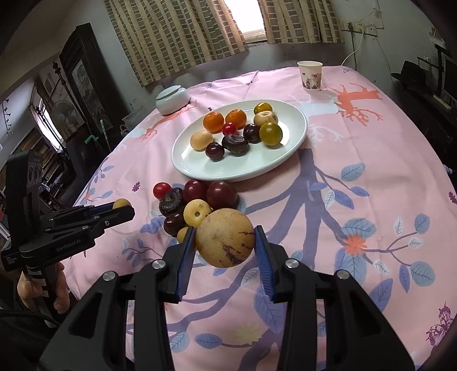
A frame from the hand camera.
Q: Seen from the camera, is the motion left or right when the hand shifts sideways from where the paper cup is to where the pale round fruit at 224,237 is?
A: left
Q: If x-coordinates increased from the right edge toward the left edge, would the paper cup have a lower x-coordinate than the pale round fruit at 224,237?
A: yes
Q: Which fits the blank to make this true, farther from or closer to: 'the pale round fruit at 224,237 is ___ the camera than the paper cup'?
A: closer to
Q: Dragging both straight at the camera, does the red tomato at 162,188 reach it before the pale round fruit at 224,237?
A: no
